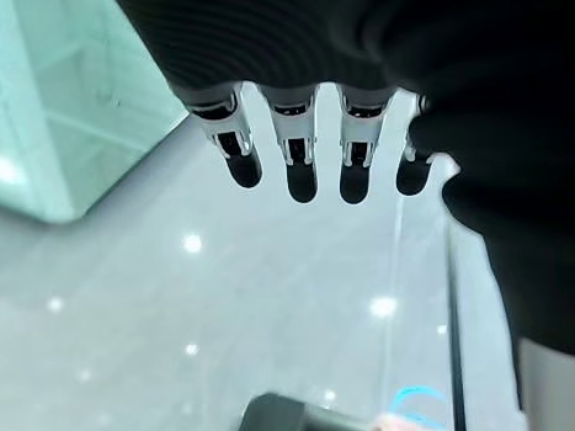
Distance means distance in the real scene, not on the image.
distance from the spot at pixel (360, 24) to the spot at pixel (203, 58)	3.7 cm
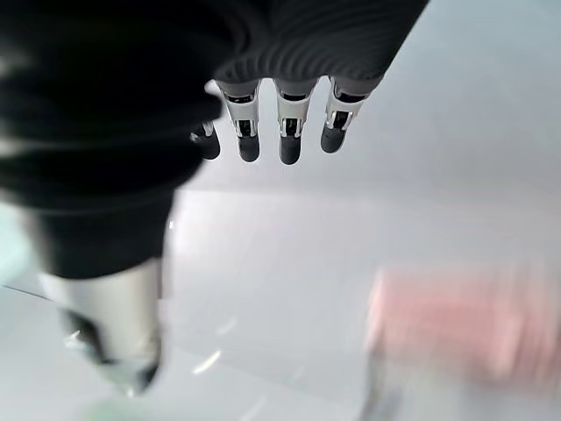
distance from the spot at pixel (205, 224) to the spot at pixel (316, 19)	102.8 cm
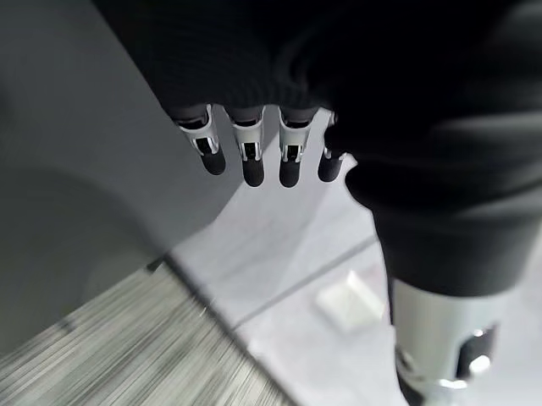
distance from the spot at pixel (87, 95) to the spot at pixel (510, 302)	52.6 cm
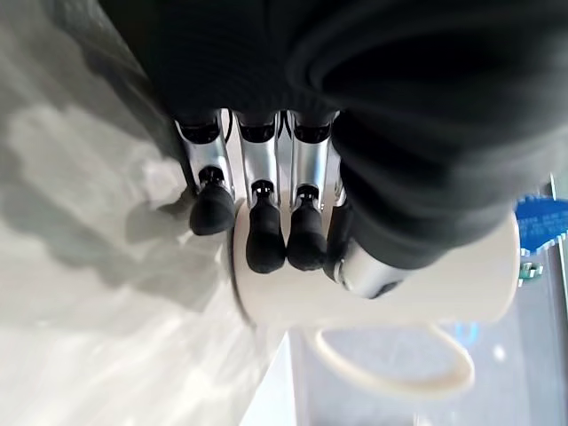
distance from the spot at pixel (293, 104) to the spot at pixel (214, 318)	9.7 cm
